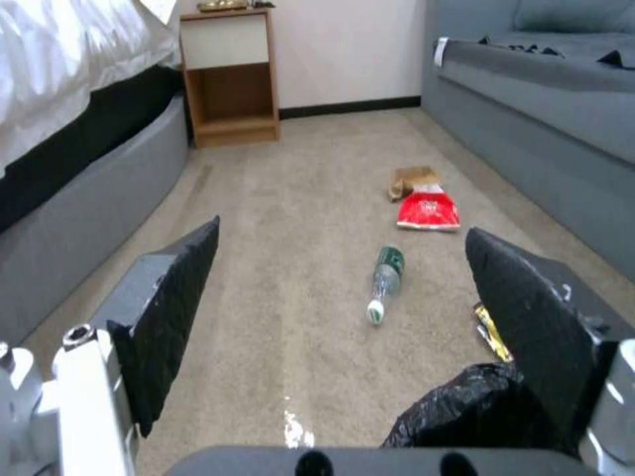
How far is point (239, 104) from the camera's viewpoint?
1780mm

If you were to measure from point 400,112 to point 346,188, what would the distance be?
2.908ft

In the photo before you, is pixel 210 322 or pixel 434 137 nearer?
pixel 210 322

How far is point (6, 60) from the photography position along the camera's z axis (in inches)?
21.06

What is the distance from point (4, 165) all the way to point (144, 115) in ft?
2.018

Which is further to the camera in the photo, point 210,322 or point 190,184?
point 190,184

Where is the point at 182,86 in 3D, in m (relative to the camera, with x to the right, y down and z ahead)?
(-0.641, -0.531, 1.513)

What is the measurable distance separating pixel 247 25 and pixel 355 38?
633 millimetres

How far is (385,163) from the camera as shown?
128.4 centimetres

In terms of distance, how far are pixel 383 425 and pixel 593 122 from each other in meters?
0.721

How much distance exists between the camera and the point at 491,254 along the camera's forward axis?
12.4 cm

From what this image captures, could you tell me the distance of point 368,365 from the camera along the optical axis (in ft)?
1.898

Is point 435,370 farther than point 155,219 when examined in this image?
No

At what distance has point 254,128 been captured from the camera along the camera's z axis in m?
1.549

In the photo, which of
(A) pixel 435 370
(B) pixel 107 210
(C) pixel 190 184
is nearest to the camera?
(A) pixel 435 370

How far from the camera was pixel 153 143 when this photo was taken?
3.569ft

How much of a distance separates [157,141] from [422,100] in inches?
55.32

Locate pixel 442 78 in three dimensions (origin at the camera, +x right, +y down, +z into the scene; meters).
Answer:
(0.584, -0.564, 1.524)

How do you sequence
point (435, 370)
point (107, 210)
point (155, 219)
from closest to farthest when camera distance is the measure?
point (435, 370), point (107, 210), point (155, 219)

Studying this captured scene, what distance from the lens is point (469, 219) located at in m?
0.931

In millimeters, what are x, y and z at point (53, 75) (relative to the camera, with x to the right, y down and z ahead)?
(-528, -240, 633)

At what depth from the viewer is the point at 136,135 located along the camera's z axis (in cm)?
104.1

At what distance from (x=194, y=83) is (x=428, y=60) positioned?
1199 mm
